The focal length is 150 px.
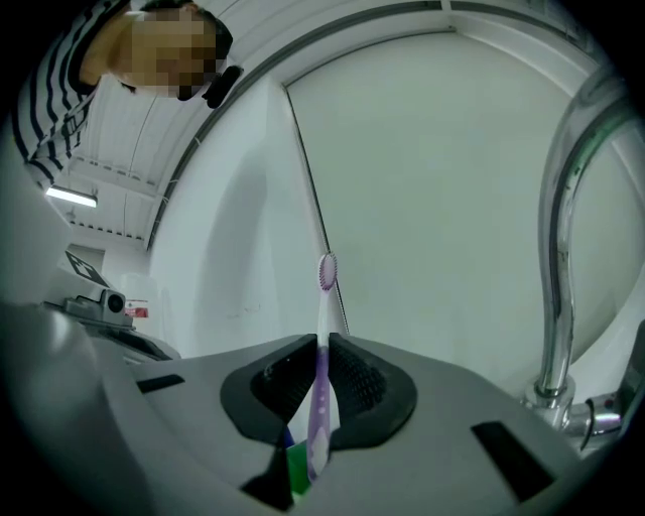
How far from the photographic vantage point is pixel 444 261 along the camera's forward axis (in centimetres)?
23.2

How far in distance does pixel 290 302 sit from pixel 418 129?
0.517 m

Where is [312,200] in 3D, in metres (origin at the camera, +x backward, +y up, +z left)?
(-0.422, 0.165, 0.026)

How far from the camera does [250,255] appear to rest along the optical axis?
0.252m

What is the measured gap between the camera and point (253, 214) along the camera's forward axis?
273 mm

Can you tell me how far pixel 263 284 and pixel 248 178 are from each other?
0.264 metres

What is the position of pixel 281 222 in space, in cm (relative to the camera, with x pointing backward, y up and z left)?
(-27.8, 6.6, 7.6)

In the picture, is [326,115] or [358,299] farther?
[326,115]

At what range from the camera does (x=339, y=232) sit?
34.4cm

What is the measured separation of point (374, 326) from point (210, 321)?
0.364m

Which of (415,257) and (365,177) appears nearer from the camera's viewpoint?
(415,257)

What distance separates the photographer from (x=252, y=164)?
32.8 centimetres

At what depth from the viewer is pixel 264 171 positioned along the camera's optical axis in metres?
0.288

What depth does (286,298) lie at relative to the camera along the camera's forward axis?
0.725 feet

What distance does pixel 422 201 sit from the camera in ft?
0.881

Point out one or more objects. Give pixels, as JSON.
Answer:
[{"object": "toothbrush", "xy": [323, 338]}]

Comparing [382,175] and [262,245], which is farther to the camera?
[382,175]

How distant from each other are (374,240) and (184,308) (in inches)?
24.90
